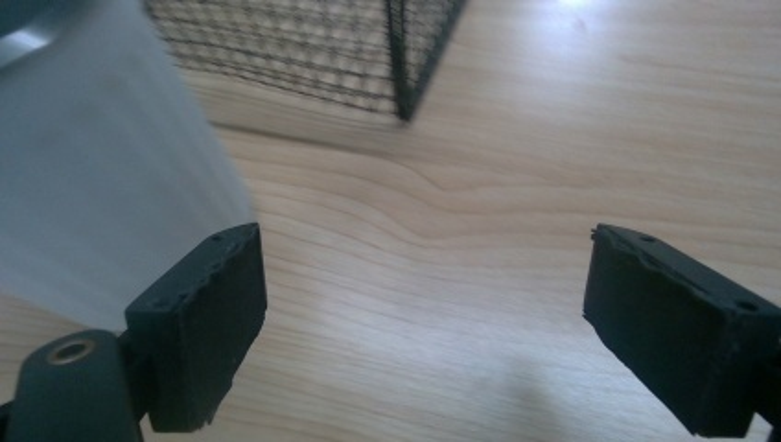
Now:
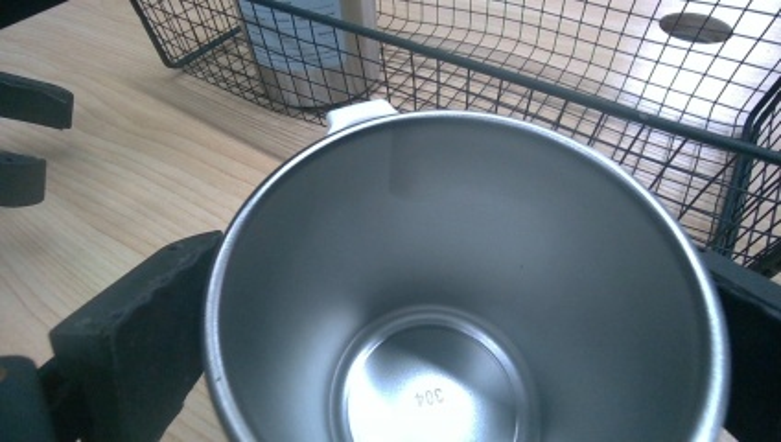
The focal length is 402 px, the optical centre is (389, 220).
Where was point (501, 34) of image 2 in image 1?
out of view
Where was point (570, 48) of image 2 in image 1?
out of view
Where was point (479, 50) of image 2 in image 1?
out of view
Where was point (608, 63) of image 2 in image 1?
out of view
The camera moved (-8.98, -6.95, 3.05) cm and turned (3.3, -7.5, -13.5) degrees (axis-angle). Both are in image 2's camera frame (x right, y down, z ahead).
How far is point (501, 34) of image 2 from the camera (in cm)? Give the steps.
Same point in image 1: out of view, so can't triangulate
Depth by eye ≈ 31.2 cm
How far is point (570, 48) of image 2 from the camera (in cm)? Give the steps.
Same point in image 1: out of view, so can't triangulate
Depth by eye ≈ 30.0 cm
